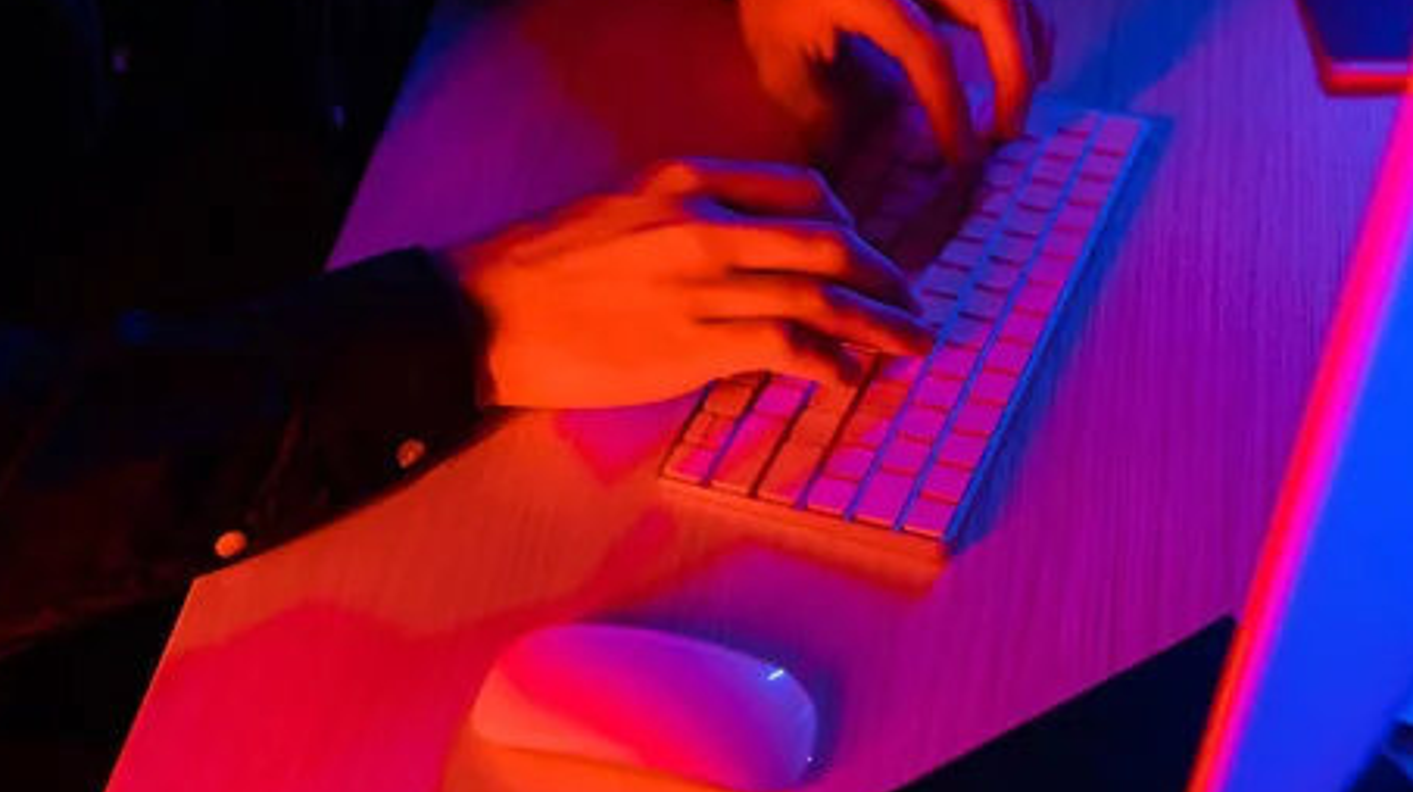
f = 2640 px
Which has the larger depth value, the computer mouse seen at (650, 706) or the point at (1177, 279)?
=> The point at (1177, 279)
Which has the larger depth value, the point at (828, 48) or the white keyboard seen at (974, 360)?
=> The point at (828, 48)
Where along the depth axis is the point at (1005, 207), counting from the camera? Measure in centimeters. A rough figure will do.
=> Approx. 106 centimeters
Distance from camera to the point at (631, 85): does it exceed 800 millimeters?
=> Yes
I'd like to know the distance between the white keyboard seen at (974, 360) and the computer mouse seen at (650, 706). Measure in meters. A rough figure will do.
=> Approx. 0.21 meters
